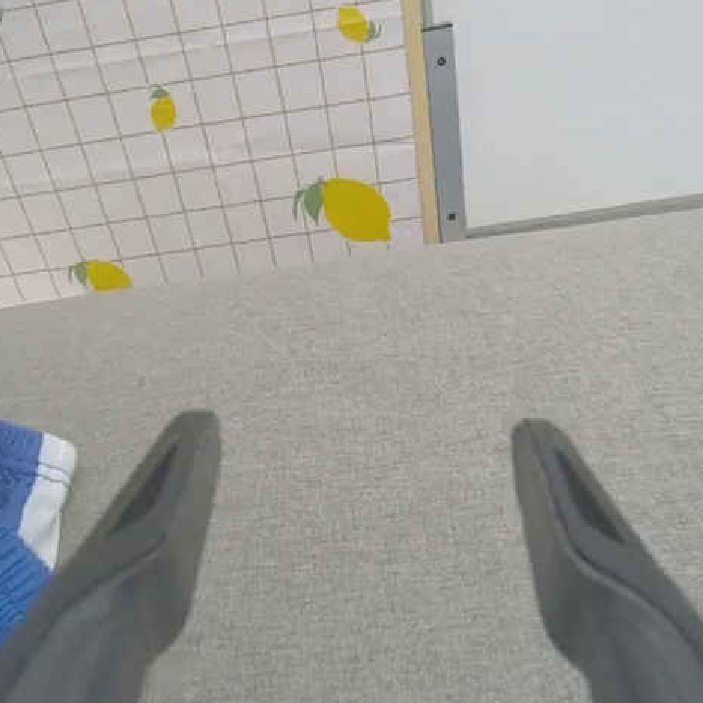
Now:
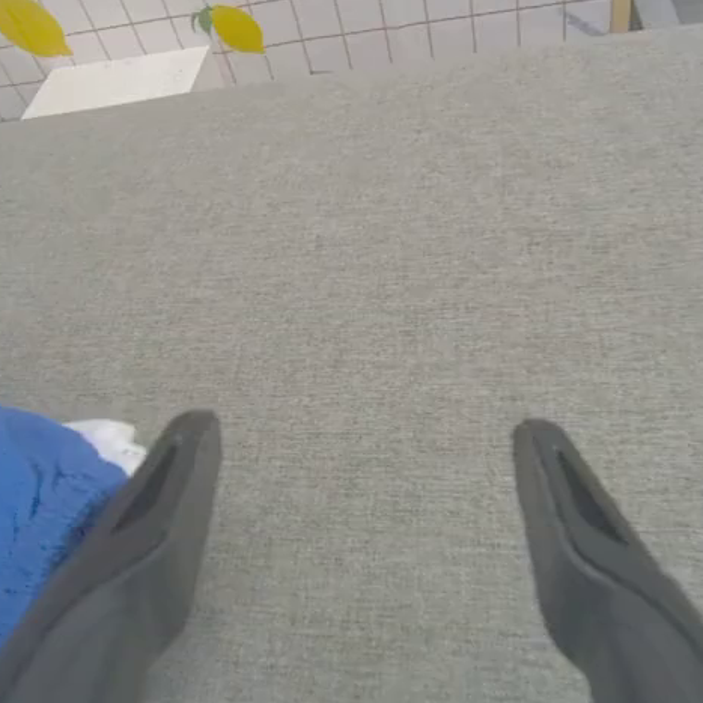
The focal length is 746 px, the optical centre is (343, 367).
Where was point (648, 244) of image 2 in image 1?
[392, 369]
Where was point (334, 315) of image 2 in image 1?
[145, 432]
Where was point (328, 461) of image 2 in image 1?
hidden
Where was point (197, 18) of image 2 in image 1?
[74, 271]
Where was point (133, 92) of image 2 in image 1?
hidden
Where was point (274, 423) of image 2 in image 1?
[83, 512]
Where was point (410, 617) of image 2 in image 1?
[182, 638]
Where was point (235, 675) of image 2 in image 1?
hidden
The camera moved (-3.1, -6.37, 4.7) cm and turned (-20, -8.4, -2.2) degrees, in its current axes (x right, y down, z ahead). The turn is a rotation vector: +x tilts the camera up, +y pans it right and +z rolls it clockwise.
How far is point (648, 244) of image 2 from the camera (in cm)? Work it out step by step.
Same point in image 1: (392, 369)
Lens distortion: small
With the camera's turn undone = (392, 369) rotated by (20, 8.4, 2.2) degrees = (517, 99)
Disparity in y = 99 - 244 = -145 px
Pixels from centre = 99 - 367 = -268 px
Depth = (focal length * move down - pixels from centre * move ahead) / disparity = (746 * (-6.37) - (-268) * 4.7) / (-145) = (-4752.02 - (-1259.6)) / (-145) = -3492.42 / (-145) = 24.1 cm
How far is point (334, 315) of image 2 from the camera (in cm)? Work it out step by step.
Same point in image 1: (145, 432)
Lens distortion: small
With the camera's turn undone = (145, 432) rotated by (20, 8.4, 2.2) degrees = (258, 163)
Disparity in y = 163 - 315 = -152 px
Pixels from centre = 163 - 367 = -204 px
Depth = (focal length * move down - pixels from centre * move ahead) / disparity = (746 * (-6.37) - (-204) * 4.7) / (-152) = (-4752.02 - (-958.8)) / (-152) = -3793.22 / (-152) = 25.0 cm
